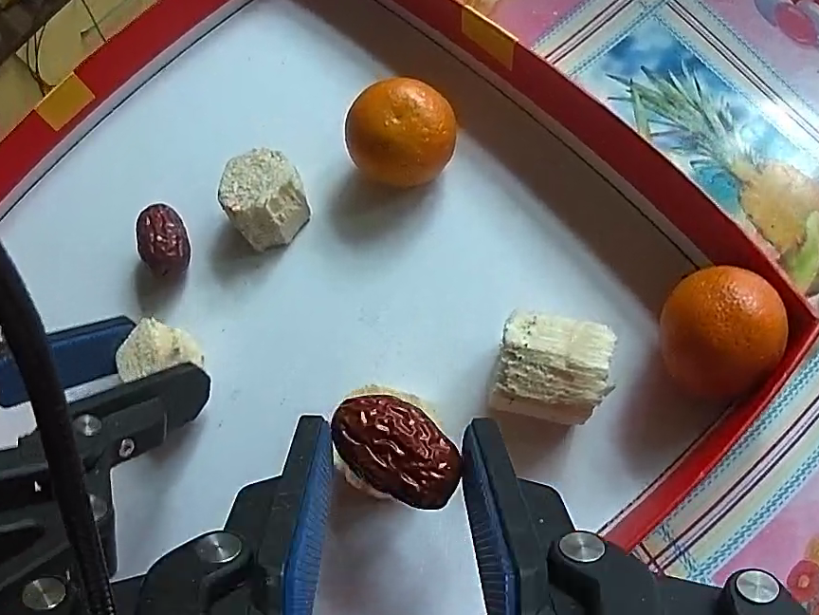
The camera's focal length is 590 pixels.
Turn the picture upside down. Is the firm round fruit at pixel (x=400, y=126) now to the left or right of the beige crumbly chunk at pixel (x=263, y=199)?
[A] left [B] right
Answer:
A
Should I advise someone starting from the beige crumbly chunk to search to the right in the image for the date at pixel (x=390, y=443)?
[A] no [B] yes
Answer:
B
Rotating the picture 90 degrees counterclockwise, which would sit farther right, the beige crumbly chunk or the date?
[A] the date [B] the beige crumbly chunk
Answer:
A
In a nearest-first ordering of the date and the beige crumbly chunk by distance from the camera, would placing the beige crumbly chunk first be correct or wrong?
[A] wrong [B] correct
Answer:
A
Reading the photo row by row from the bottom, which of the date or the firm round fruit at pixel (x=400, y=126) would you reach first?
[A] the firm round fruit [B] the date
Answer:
B
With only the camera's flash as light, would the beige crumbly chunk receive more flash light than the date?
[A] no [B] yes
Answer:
A
